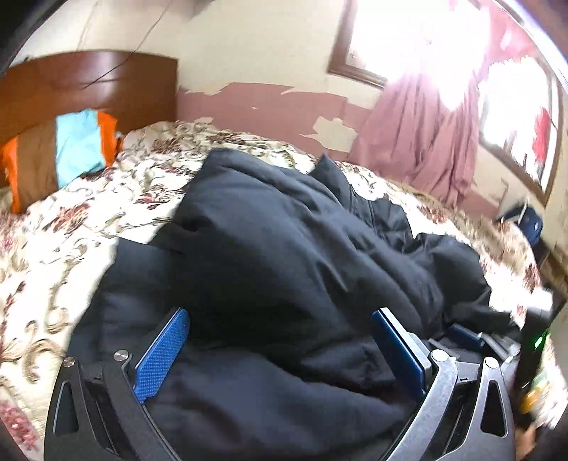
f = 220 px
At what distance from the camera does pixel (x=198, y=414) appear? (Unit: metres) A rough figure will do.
About 0.07 metres

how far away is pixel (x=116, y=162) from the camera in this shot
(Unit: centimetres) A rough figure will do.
About 57 centimetres

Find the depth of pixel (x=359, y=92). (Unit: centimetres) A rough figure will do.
About 81 centimetres

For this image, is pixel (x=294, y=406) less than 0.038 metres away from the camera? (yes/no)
No

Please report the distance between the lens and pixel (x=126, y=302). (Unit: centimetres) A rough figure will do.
About 9 centimetres

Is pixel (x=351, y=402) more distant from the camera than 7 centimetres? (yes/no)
Yes

